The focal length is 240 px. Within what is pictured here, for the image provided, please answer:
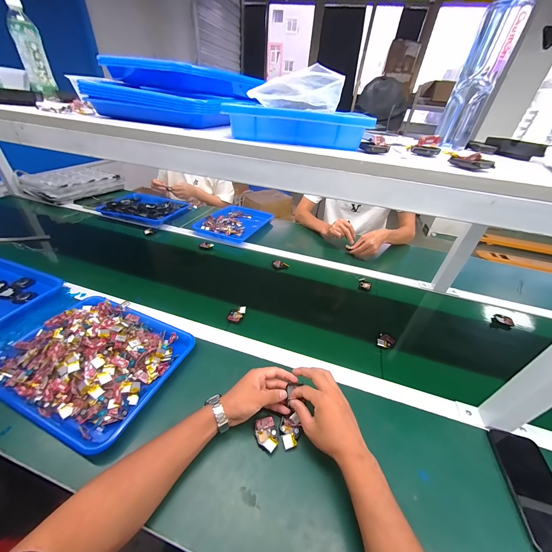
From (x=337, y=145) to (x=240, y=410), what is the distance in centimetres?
43.9

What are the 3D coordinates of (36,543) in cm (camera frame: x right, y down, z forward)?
(-25.4, 28.5, 25.5)

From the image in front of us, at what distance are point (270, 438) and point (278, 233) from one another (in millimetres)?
793

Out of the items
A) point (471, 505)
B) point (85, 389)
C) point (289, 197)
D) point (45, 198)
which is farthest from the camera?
point (289, 197)

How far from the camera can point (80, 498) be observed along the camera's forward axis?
288mm

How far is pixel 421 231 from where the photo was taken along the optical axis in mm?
2434

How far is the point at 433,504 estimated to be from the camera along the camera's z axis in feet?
1.191

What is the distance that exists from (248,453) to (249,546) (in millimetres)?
102

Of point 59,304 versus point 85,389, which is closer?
point 85,389

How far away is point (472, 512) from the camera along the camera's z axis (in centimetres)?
35.3

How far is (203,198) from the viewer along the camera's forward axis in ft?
3.969

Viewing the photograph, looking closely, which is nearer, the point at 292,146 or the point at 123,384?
the point at 292,146

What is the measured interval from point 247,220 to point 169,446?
882 millimetres

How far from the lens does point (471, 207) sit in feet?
0.996

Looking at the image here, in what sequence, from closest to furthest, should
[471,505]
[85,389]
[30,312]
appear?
1. [471,505]
2. [85,389]
3. [30,312]

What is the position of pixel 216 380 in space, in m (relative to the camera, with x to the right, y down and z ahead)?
(-0.125, 0.219, 0.502)

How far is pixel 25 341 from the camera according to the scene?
48.9cm

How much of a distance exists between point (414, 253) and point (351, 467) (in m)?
0.908

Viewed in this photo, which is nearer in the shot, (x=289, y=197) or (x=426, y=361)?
(x=426, y=361)

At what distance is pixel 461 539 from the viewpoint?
13.14 inches

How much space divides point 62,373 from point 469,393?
31.03 inches

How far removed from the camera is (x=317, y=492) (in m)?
0.356

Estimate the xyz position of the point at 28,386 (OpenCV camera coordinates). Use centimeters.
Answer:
(-44.2, 19.8, 42.9)
